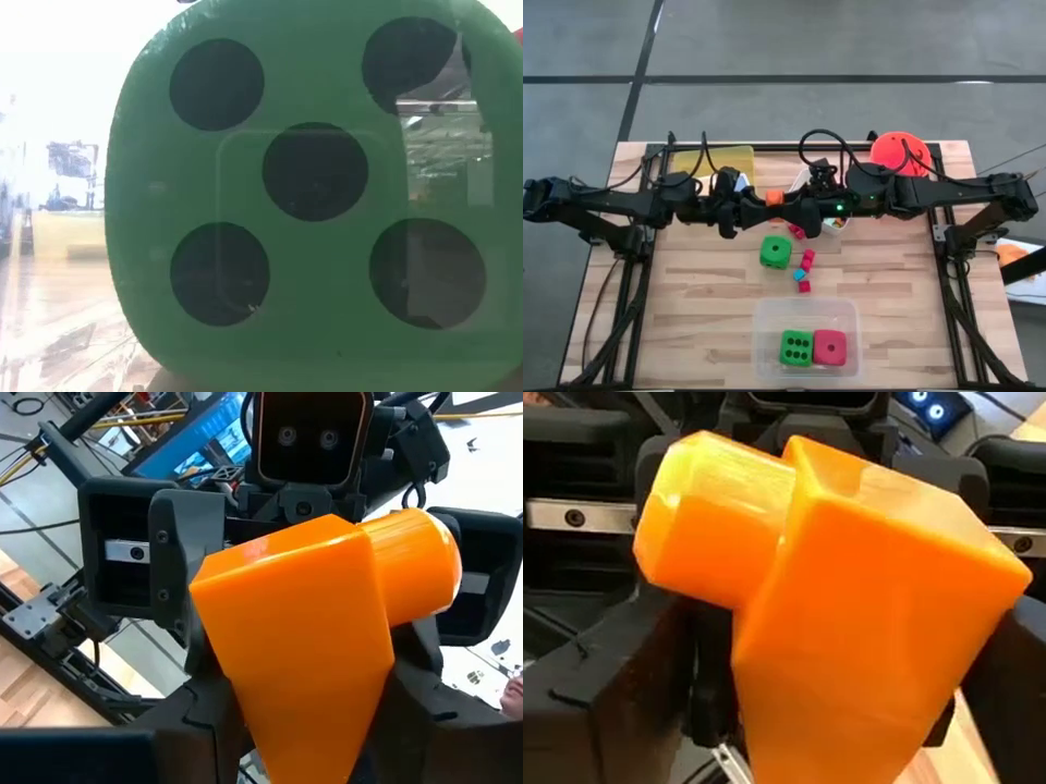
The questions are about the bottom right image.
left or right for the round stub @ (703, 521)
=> Left.
